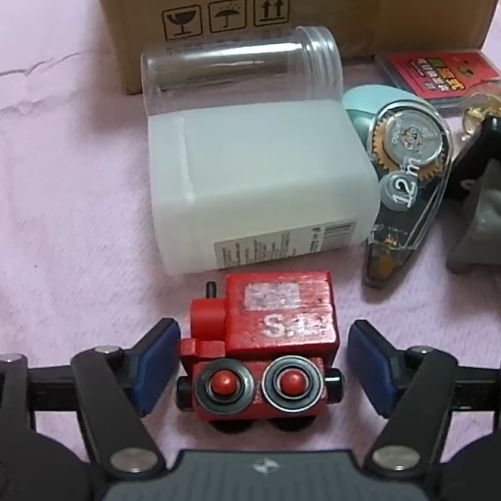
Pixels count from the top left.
If the red toy train at (258, 351) and the plastic container at (262, 170) were moved into a crowded drawer, which would need the smaller clear patch, the plastic container at (262, 170) or the red toy train at (258, 351)?
Answer:
The red toy train.
If someone subtracted the length of the plastic container at (262, 170) from the length of the red toy train at (258, 351) and got a positive number, did they make an error?
Answer:
Yes.
